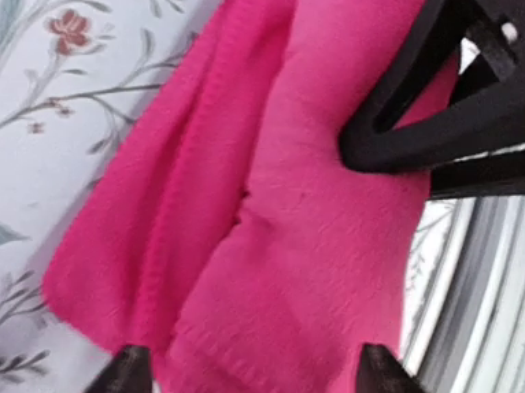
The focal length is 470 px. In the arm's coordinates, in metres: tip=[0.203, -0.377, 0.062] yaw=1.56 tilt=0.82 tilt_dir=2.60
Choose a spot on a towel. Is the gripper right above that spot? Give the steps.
Towel: pixel (228, 249)
Spot straight below the gripper: (222, 350)
Error right in the image ≈ 0.007 m
Error up in the image ≈ 0.026 m
Image right, in the arm's axes = (cos(yaw), sin(yaw)) = (cos(1.56), sin(1.56)) = (0.011, 1.000)
Image up, in the arm's axes = (-sin(yaw), cos(yaw)) = (-1.000, 0.011)
Move = error right × image right + error up × image up = 0.007 × (0.011, 1.000) + 0.026 × (-1.000, 0.011) = (-0.026, 0.007) m
New position = tip + move = (0.203, -0.377) + (-0.026, 0.007) = (0.177, -0.370) m
Length of the move = √((-0.026)² + 0.007²) = 0.027 m
Lined up (within 0.02 m)? 0.027 ≥ 0.02, so no
